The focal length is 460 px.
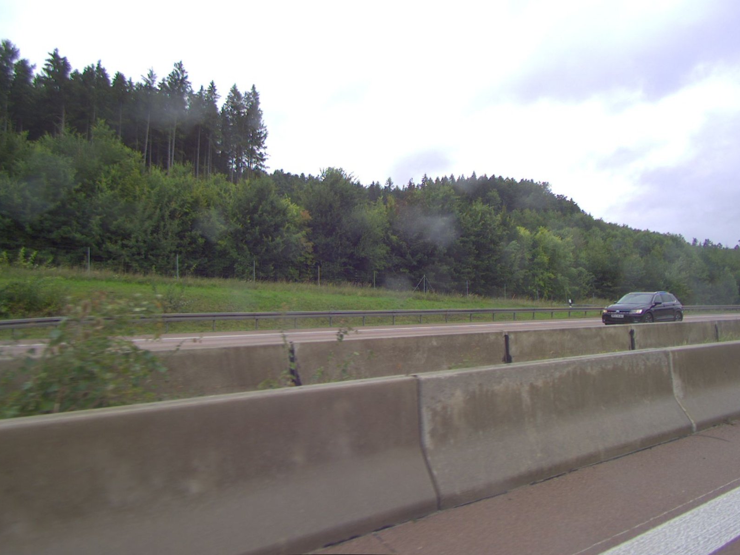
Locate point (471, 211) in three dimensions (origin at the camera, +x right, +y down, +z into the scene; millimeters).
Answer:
(11286, -7175, 51940)

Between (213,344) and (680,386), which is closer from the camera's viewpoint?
(680,386)

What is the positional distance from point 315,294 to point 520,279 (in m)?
30.8

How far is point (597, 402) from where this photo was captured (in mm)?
4452

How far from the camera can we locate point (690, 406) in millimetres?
5231

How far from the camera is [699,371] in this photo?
5592 millimetres

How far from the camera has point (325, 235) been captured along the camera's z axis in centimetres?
3853

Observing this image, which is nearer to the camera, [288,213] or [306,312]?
[306,312]

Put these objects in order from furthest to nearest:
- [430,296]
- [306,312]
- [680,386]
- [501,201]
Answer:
1. [501,201]
2. [430,296]
3. [306,312]
4. [680,386]

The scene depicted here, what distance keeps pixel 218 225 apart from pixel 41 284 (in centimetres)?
1463

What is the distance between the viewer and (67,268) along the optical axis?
2542 cm

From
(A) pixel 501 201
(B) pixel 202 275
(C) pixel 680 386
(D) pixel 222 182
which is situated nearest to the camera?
(C) pixel 680 386

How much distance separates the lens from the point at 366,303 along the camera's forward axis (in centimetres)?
3056

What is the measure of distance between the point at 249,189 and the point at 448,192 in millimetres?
19983

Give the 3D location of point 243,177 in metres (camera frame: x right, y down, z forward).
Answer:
(-10.20, -7.75, 36.21)

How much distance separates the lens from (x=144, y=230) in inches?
1254

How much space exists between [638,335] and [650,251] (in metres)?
81.9

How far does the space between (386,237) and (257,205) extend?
13463mm

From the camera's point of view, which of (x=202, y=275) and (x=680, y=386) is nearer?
(x=680, y=386)

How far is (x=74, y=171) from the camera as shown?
3093 cm

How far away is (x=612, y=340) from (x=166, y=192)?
3198cm

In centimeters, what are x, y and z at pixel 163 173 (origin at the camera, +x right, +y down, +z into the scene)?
(-1539, -746, 3315)

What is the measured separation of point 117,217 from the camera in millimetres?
29591
